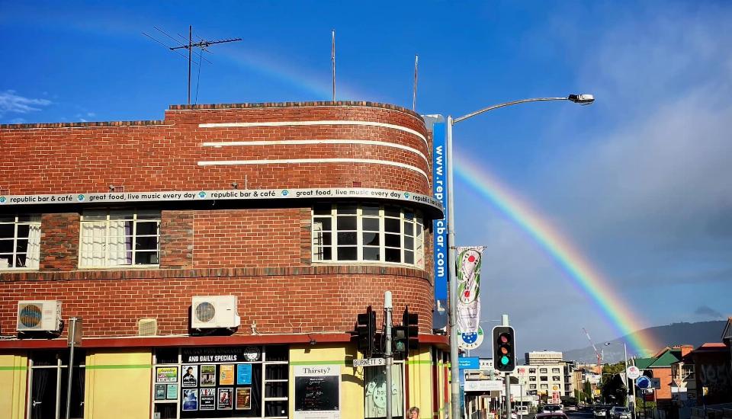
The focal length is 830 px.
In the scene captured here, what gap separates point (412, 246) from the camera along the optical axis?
24891 mm

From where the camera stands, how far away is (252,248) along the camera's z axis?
926 inches

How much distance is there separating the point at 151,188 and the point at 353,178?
5.83 metres

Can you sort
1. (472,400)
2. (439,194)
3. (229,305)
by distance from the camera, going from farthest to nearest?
(472,400), (439,194), (229,305)

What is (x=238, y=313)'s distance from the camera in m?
23.2

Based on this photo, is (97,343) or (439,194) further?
(439,194)

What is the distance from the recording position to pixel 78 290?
924 inches

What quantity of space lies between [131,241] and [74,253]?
5.37 feet

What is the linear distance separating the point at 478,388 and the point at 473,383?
395 mm

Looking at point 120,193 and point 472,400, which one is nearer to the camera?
point 120,193

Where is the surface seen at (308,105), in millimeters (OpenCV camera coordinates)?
(-1689, -3053, 24328)

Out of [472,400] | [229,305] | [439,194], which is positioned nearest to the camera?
[229,305]

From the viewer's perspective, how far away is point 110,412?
22953mm

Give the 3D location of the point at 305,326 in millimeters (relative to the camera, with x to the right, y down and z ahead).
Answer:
(-1695, 3272, 23188)

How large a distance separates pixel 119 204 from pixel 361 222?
6.98 m

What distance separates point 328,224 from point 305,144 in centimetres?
242

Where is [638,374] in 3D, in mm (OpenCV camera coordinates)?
(19012, 11514, 57844)

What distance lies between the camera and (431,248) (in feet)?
95.6

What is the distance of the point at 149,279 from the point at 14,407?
512 cm

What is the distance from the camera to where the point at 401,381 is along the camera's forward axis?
2388 centimetres

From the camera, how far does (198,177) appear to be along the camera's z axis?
23.9m

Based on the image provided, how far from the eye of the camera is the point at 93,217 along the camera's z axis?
2403 centimetres

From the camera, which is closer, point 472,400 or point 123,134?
point 123,134
